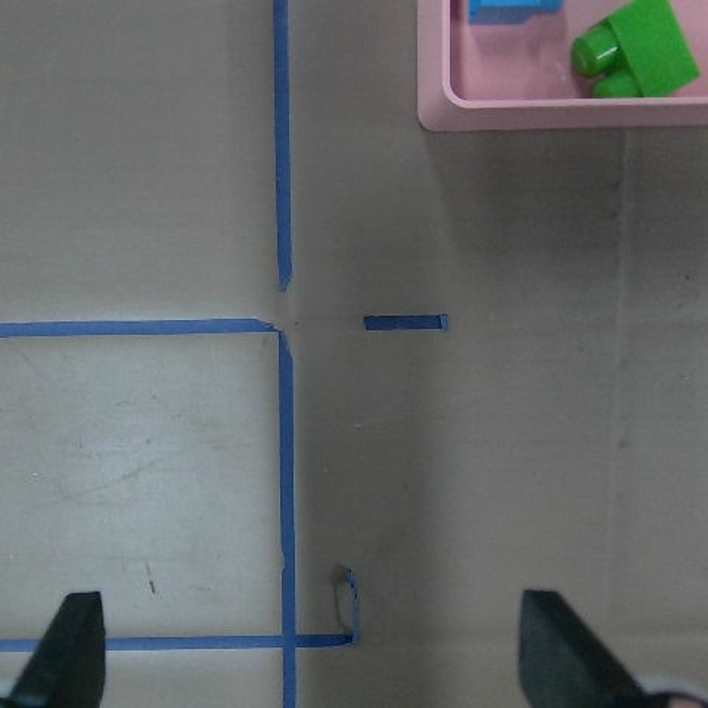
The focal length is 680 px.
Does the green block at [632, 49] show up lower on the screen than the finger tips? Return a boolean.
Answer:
false
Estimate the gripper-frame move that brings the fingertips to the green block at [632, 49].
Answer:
right 22.2cm, up 22.2cm, forward 30.6cm
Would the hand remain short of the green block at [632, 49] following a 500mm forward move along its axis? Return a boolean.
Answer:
false
